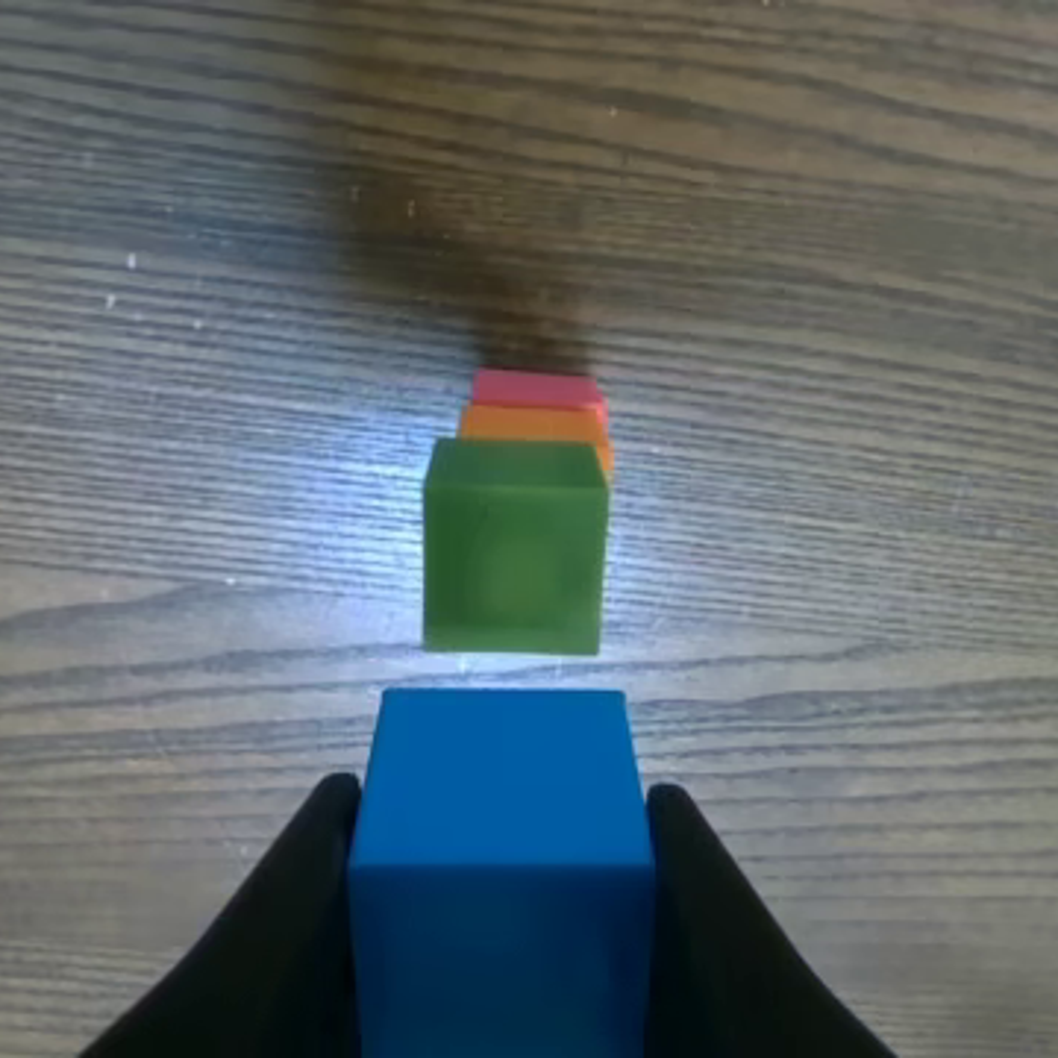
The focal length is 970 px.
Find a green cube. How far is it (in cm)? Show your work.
Location: (512, 489)
Edges: (512, 649), (517, 441)
Size in pixels = √((517 − 512)² + (649 − 441)²) = 208 px
Physical size ≈ 3.3 cm
Distance = focal length × physical size ÷ size in pixels = 970 × 3.3 ÷ 208 = 15.4 cm
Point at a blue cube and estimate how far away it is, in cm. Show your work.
Location: (498, 868)
Edges: (348, 874), (653, 874)
Size in pixels = 653 − 348 = 305 px
Physical size ≈ 2.4 cm
Distance = focal length × physical size ÷ size in pixels = 970 × 2.4 ÷ 305 = 7.6 cm
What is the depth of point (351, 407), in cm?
23.3
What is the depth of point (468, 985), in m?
0.08
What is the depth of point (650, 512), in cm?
24.3
